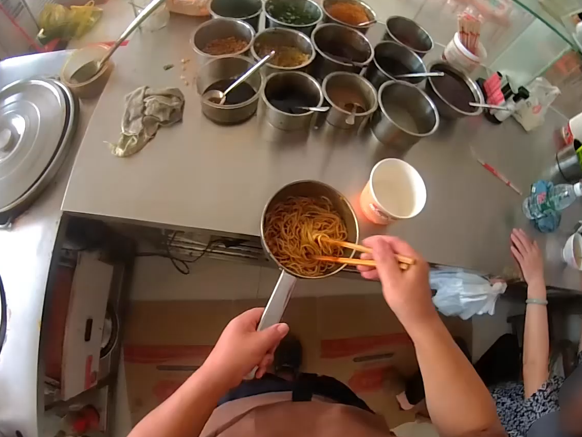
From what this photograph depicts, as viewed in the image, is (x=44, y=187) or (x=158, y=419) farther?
(x=44, y=187)

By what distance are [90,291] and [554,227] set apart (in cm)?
145.2

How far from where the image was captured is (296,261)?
1.734 feet

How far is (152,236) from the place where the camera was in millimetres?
1106

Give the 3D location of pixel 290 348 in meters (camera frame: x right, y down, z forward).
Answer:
(0.002, 0.514, 1.195)

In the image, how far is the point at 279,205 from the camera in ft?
1.859

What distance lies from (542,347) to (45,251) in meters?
1.278

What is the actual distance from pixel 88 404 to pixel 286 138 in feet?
4.353

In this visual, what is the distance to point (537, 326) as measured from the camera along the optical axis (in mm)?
626

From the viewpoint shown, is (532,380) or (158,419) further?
(532,380)

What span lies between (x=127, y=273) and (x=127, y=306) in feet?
0.511

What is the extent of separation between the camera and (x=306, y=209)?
1.876 ft

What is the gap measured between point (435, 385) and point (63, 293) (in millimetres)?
992

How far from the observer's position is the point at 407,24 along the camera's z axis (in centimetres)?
76.8

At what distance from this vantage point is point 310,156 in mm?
822

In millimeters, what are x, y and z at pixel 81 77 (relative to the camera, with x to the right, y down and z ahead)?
(-564, -410, 674)

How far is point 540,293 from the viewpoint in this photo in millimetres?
650

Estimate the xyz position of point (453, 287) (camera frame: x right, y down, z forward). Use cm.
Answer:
(46.6, 18.6, 80.6)

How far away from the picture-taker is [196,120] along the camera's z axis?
71.2 centimetres

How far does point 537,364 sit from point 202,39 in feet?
4.044
